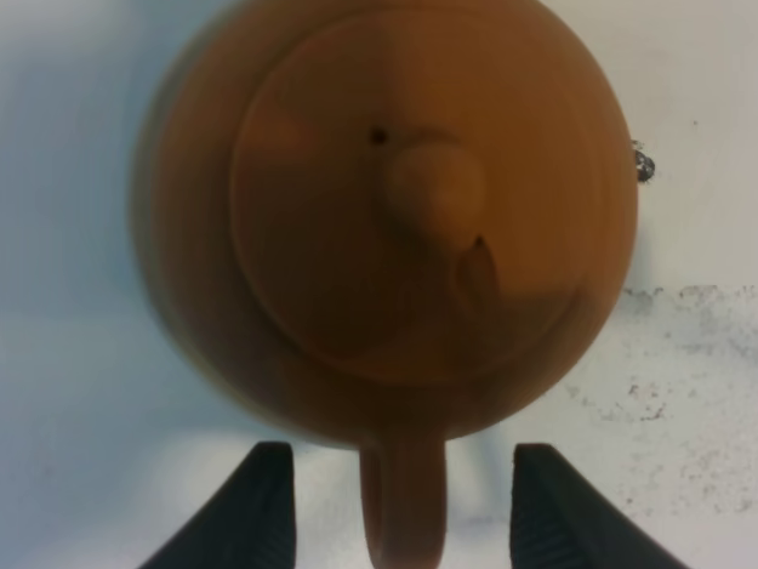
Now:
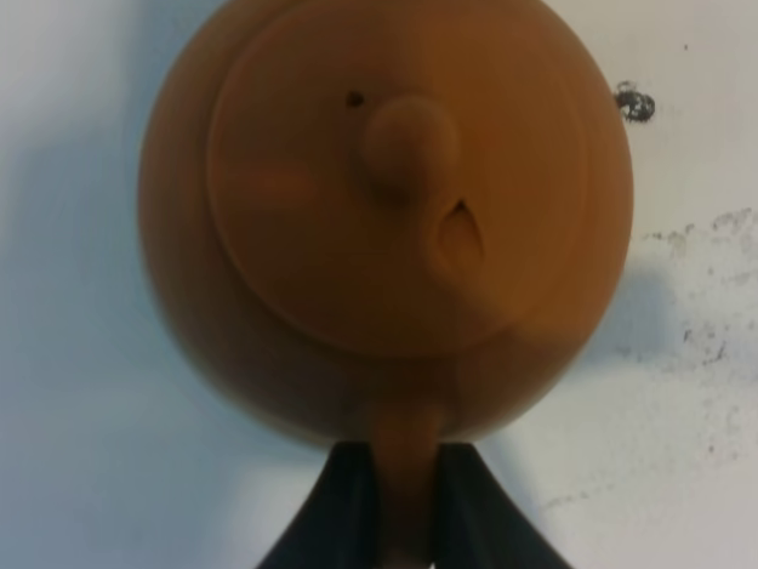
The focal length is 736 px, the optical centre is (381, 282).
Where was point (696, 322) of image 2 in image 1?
[644, 379]
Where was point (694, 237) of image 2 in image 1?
[660, 300]
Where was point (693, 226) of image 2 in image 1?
[662, 289]
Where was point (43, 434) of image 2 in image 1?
out of view
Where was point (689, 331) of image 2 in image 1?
[635, 386]
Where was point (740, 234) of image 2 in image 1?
[701, 308]
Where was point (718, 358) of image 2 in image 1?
[655, 417]
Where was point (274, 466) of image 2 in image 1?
[214, 428]
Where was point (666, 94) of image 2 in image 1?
[667, 163]
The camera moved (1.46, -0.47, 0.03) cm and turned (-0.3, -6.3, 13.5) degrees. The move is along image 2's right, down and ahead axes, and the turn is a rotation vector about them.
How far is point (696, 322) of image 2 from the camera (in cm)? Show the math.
In image 1: (644, 379)
Lens distortion: small
Without the rotation = (644, 379) rotated by (0.3, 6.3, -13.5) degrees = (755, 303)
Parallax in x = 755 - 696 = 59 px
Pixels from centre = 755 - 381 = 374 px
Depth = (focal length · move right - pixels from centre · move ahead) / parallax = (736 · 1.46 - 374 · 0.03) / 59 = (1074.56 - 11.22) / 59 = 1063.34 / 59 = 18.0 cm
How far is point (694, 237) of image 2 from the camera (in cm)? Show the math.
In image 1: (660, 300)
Lens distortion: small
Without the rotation = (660, 300) rotated by (0.3, 6.3, -13.5) degrees = (752, 218)
Parallax in x = 752 - 694 = 58 px
Pixels from centre = 752 - 381 = 371 px
Depth = (focal length · move right - pixels from centre · move ahead) / parallax = (736 · 1.46 - 371 · 0.03) / 58 = (1074.56 - 11.13) / 58 = 1063.43 / 58 = 18.3 cm
